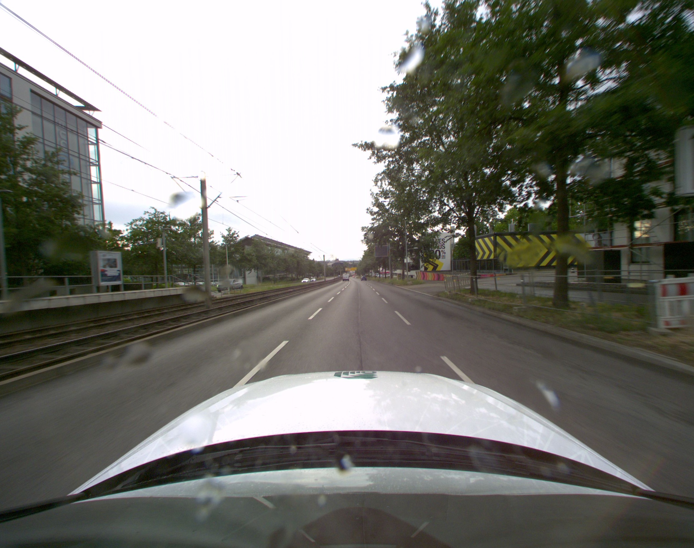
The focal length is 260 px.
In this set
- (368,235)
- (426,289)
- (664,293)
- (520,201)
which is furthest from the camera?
(368,235)

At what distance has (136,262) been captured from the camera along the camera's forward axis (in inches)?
1151

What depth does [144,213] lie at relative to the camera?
31.0m

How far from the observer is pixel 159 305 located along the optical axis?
15.9 meters

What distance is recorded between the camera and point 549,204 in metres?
9.92

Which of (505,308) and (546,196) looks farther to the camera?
(546,196)

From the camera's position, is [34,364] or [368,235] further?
[368,235]

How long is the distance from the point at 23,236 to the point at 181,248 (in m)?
14.2

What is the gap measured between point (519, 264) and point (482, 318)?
1540 inches

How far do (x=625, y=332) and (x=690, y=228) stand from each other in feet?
41.4

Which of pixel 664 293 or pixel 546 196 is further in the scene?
pixel 546 196

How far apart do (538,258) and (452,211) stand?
106 ft

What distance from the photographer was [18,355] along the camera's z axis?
18.3ft

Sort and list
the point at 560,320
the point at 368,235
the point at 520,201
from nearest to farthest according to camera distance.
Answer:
the point at 560,320 < the point at 520,201 < the point at 368,235

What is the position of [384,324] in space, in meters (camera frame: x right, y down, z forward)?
(1.00, 1.56, 7.96)

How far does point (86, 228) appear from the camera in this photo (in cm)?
2200

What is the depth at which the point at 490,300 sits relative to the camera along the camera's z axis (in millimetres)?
11099

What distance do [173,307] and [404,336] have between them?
14613 mm

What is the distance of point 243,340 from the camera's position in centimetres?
621

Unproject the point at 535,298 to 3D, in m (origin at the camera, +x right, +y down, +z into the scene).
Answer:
(7.78, 1.08, 10.97)

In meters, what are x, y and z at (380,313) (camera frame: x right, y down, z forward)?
(1.13, 1.57, 10.18)

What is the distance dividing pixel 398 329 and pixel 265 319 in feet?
15.6

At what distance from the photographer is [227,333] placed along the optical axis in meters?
6.88
